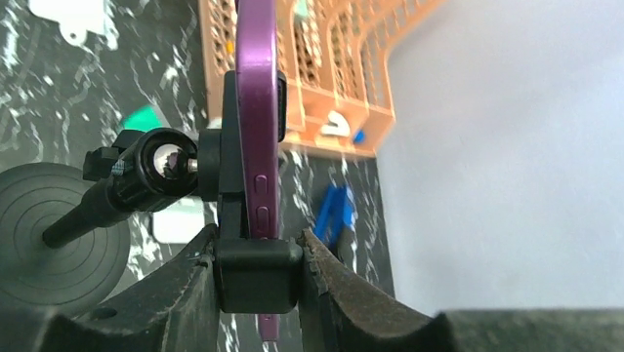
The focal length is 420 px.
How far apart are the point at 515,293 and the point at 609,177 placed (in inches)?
8.53

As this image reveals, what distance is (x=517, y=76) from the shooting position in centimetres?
73.0

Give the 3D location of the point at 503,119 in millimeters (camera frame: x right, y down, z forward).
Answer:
(314, -93, 737)

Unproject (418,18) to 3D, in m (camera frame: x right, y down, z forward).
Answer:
(0.172, -0.259, 0.718)

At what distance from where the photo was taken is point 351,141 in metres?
0.713

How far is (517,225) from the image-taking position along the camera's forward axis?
70.9 cm

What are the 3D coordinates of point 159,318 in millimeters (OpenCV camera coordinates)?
(-25, 24, 67)

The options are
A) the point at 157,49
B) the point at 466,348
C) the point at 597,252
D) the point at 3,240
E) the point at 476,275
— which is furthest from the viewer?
the point at 476,275

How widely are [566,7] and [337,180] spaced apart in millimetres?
440

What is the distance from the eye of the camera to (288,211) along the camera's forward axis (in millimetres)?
622

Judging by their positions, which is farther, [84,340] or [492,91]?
[492,91]

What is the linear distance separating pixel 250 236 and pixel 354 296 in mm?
44

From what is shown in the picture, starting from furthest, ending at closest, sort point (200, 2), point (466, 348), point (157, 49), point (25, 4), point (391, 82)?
1. point (391, 82)
2. point (200, 2)
3. point (157, 49)
4. point (25, 4)
5. point (466, 348)

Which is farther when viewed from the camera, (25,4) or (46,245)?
(25,4)

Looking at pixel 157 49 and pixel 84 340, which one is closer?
pixel 84 340

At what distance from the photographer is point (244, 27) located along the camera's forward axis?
86 mm

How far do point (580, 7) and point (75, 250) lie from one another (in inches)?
29.92

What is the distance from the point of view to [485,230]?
2.421 feet

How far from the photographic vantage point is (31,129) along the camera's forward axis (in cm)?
37.2

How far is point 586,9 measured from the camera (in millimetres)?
677

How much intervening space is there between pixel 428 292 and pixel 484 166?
9.68 inches

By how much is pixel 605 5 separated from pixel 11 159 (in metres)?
0.796

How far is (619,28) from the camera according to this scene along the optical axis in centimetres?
64.9
